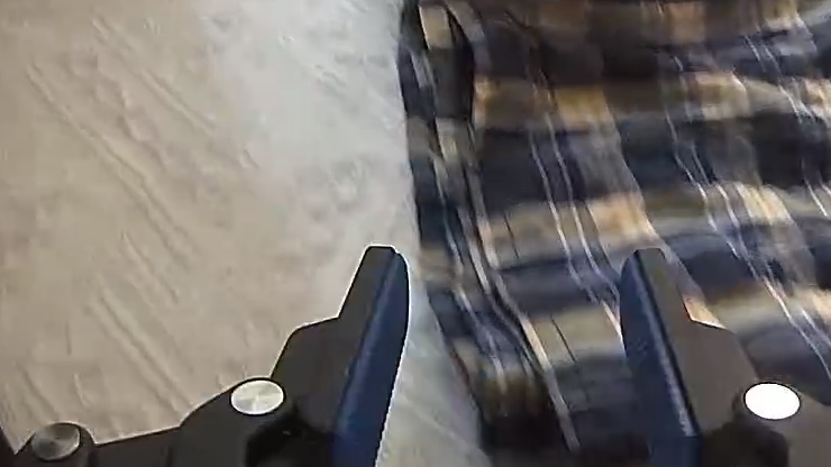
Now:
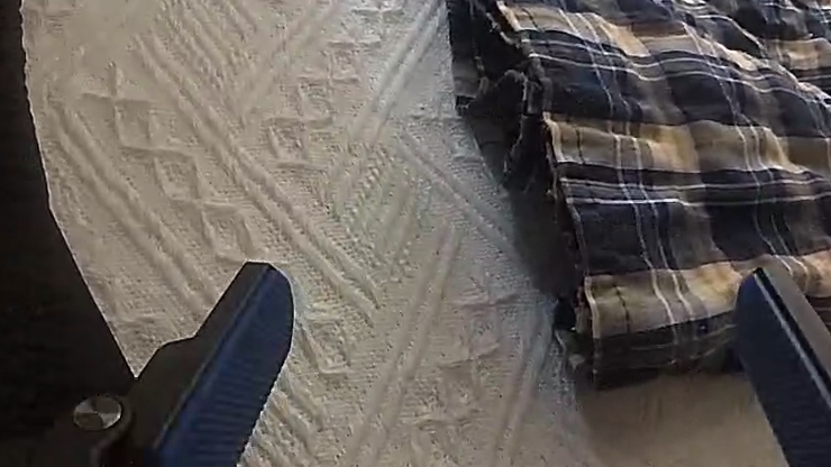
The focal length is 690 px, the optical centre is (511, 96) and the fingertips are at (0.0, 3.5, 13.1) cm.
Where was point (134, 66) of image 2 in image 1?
[86, 323]
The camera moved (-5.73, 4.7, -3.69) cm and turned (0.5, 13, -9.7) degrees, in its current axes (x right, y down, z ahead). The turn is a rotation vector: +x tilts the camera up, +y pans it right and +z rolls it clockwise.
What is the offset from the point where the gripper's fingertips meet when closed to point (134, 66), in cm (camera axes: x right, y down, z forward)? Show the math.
In image 1: (86, 323)
Lens distortion: too large to triangulate
Depth by eye ≈ 15.8 cm
Right of the camera ≈ -9.7 cm
Down from the camera ≈ -0.8 cm
Offset = (right, down, depth) - fingertips = (-9.7, -0.8, 15.8) - (0.0, 3.5, 13.1) = (-9.7, -4.3, 2.7) cm
If I closed now, would that point be between the fingertips? no
